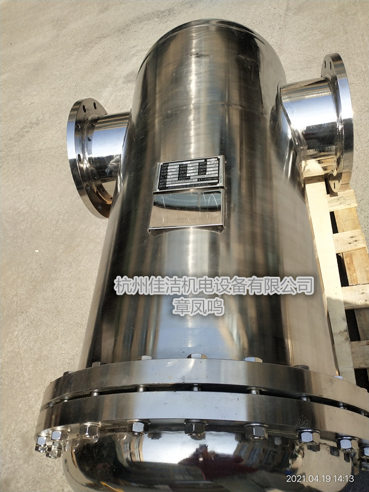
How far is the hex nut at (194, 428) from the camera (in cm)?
64.9
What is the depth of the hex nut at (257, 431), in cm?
65.0
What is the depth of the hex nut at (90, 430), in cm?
70.5
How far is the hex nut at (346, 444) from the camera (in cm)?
71.1
